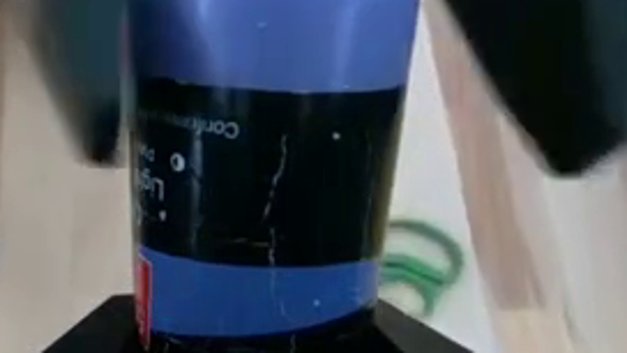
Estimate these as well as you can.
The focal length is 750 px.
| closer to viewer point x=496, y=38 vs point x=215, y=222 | Point x=215, y=222 |
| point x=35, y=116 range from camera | 17 inches |
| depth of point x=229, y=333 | 3 inches |
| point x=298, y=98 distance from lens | 3 inches |
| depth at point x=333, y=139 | 3 inches |
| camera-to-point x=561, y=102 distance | 4 inches |
